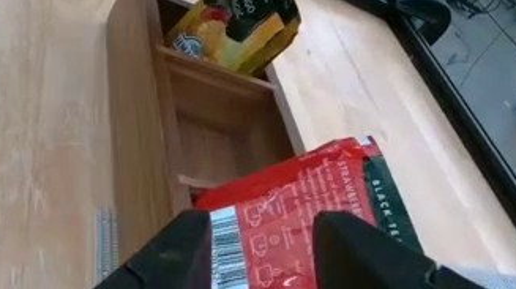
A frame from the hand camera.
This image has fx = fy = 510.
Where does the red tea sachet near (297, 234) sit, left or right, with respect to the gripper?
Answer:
From what I can see, right.
